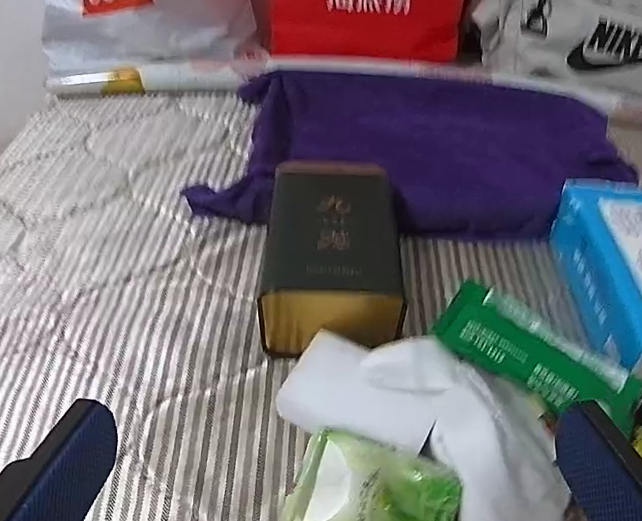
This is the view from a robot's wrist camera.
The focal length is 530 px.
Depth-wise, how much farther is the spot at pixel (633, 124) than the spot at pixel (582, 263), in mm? 210 mm.
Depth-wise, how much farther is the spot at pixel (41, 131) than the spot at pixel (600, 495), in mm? 416 mm.
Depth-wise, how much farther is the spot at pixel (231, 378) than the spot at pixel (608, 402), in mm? 57 mm.
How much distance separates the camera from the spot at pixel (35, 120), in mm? 515 mm.
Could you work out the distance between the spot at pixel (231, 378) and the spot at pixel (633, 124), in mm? 555 mm.
